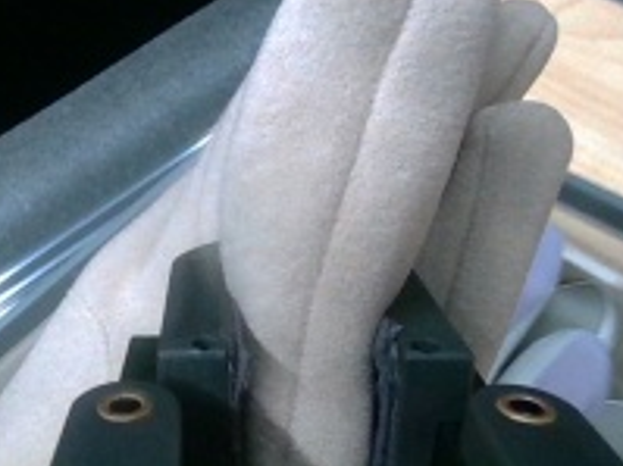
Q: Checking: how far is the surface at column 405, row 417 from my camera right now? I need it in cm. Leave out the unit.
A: 7.9
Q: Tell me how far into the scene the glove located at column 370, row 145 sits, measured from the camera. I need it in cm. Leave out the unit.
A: 8.3
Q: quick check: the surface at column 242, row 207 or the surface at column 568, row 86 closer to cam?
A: surface at column 242, row 207
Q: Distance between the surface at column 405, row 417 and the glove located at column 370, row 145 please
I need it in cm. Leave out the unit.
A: 3.2
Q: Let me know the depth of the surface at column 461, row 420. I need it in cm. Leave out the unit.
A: 7.9
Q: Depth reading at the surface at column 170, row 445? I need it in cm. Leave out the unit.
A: 6.3
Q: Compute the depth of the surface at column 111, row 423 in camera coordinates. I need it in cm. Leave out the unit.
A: 6.5
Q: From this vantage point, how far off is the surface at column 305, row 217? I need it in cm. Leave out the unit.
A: 8.3
